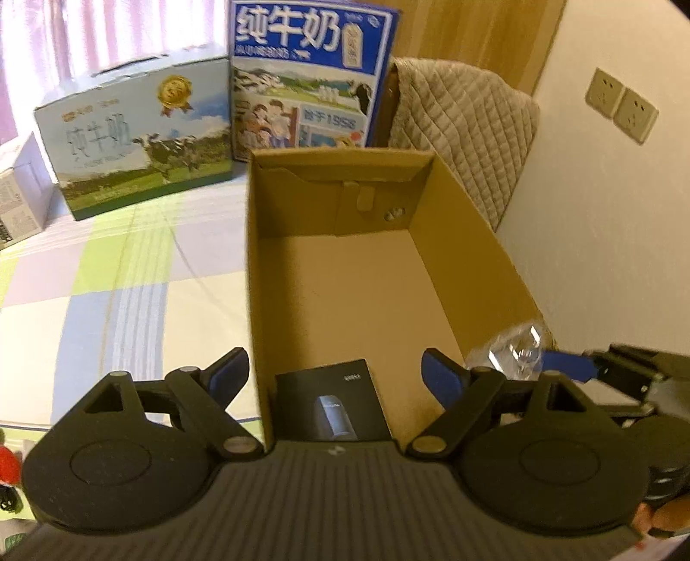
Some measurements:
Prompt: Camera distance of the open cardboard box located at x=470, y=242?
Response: About 30.3 cm.

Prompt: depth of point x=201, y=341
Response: About 30.5 cm.

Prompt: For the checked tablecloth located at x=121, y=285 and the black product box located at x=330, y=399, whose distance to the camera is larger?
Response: The checked tablecloth.

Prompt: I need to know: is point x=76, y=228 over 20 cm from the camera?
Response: Yes.

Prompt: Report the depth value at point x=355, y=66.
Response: About 34.2 cm.

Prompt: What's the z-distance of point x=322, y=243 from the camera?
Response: About 40.8 cm.

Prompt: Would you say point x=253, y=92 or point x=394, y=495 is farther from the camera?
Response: Point x=253, y=92.

